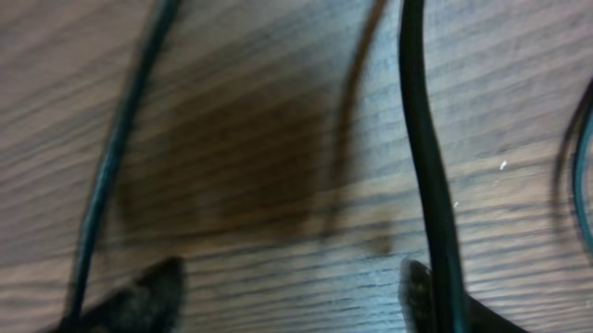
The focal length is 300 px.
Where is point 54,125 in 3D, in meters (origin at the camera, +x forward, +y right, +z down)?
(0.102, -0.084, -0.014)

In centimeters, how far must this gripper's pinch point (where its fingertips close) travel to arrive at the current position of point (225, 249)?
3.0

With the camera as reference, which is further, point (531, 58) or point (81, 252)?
point (81, 252)

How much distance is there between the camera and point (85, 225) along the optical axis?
111 mm

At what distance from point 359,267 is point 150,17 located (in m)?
0.110

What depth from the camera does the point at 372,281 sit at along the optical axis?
0.112m

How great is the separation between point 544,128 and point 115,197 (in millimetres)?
148

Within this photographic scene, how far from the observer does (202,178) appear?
0.105 meters

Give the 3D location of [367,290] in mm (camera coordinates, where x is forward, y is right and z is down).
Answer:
(113, 26, 47)

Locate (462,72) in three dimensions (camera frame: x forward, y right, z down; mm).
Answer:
(94, 52, -30)

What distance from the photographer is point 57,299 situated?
11.9 centimetres

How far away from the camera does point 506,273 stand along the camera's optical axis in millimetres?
109

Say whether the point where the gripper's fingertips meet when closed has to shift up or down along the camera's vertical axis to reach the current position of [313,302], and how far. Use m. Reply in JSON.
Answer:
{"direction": "down", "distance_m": 0.018}

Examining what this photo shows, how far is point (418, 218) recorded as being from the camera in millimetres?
105

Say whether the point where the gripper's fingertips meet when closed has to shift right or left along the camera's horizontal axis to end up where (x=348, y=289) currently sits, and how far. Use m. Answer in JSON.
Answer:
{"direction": "right", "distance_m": 0.020}

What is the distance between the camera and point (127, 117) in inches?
3.97

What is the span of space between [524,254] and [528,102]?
0.179ft

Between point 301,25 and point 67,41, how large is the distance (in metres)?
0.076

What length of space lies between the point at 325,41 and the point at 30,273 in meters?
0.141

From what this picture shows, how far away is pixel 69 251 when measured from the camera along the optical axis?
0.113 meters

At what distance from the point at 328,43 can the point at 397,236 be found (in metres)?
0.070

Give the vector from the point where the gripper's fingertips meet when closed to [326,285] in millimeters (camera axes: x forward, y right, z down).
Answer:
(18, 12, 11)

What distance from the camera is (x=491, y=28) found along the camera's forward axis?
0.298 ft
